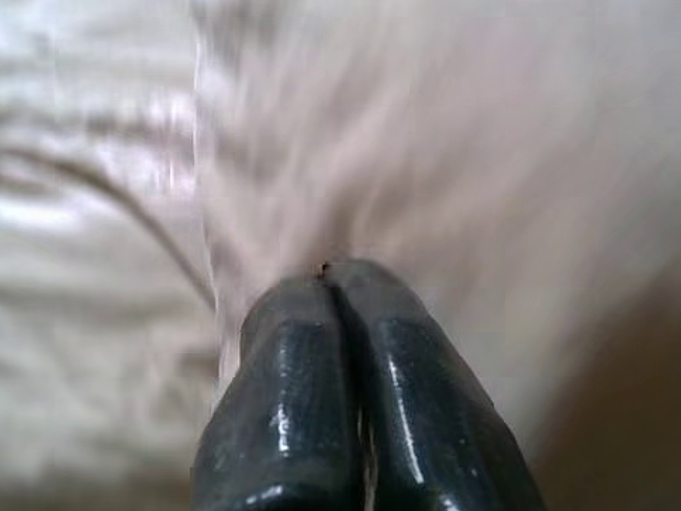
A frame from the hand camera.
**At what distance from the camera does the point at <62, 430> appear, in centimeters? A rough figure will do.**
18

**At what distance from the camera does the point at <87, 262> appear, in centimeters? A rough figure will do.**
21

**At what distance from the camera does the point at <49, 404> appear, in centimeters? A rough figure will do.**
18

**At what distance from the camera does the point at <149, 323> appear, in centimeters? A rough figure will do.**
20

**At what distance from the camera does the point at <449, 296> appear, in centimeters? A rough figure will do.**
10

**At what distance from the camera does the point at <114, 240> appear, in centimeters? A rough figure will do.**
21

